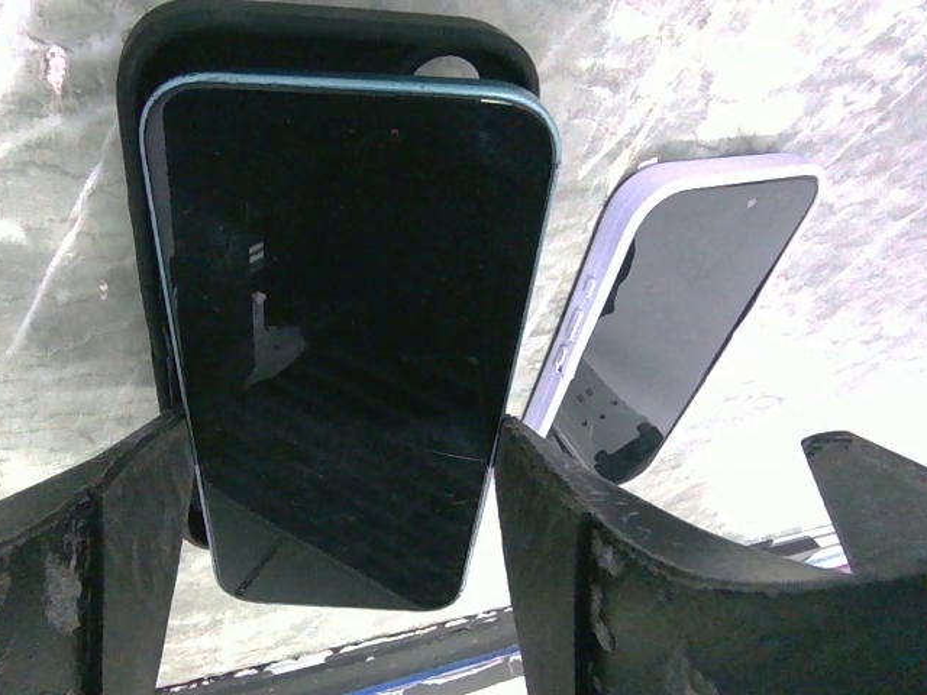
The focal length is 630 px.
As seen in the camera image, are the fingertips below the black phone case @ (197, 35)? Yes.
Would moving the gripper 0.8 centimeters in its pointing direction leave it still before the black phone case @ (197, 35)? Yes.
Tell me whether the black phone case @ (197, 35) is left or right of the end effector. My answer: left.
